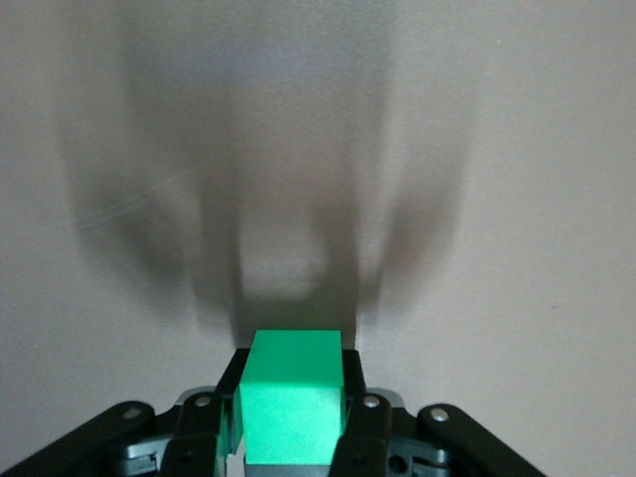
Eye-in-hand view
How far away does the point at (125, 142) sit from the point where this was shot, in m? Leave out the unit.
0.134
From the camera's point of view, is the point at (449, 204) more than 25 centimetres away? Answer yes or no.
no
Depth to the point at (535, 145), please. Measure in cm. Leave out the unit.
13.5
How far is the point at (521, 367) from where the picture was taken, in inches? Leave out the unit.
6.7
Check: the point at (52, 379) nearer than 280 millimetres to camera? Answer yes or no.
yes
